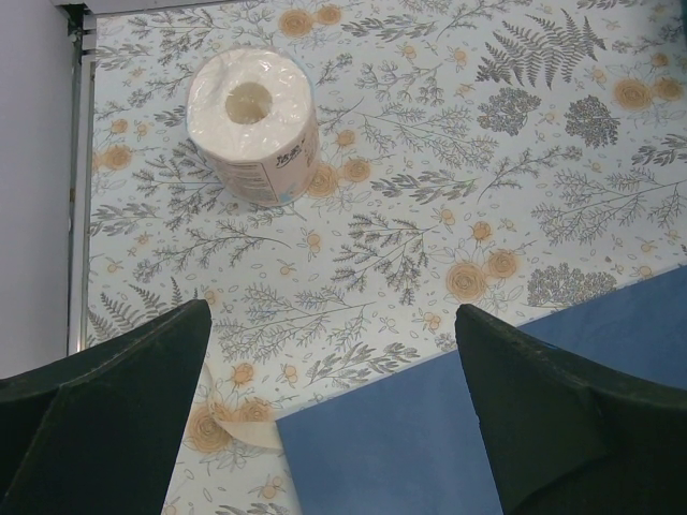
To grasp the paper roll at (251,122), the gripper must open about 10.7 cm.
